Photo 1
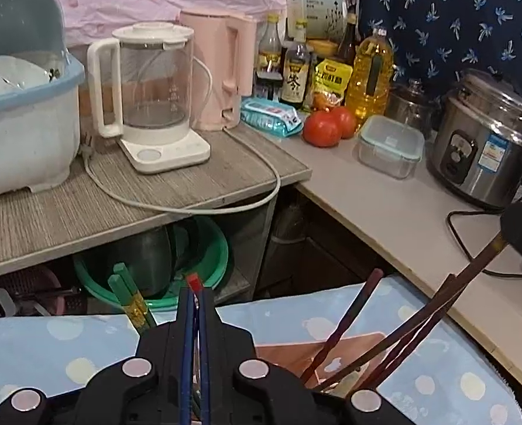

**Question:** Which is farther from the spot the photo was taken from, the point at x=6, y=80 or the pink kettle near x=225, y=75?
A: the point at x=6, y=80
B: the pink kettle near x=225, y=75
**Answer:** B: the pink kettle near x=225, y=75

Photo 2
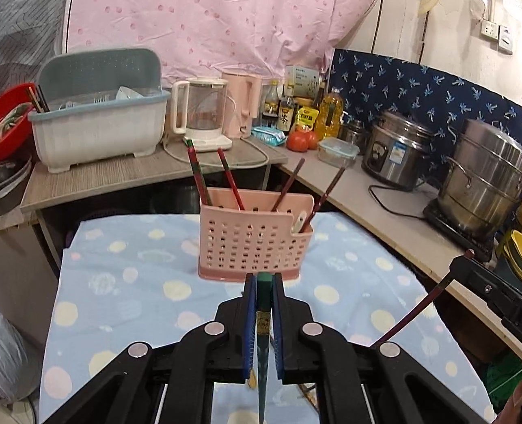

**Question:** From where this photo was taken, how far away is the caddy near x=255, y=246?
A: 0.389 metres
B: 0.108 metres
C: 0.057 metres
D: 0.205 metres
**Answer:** A: 0.389 metres

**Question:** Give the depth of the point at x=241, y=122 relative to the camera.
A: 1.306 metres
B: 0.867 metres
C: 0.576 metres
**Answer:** B: 0.867 metres

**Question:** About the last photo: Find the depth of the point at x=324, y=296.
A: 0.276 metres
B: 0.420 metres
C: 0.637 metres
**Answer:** B: 0.420 metres

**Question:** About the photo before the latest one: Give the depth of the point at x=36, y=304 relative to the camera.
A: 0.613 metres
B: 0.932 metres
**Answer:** A: 0.613 metres

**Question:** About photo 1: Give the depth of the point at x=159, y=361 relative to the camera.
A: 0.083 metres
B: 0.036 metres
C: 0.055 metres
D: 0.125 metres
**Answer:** A: 0.083 metres

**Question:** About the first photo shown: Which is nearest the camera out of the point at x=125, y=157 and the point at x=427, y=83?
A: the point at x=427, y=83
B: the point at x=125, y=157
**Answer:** B: the point at x=125, y=157

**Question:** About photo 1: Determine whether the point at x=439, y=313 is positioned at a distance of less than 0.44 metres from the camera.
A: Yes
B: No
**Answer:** A: Yes

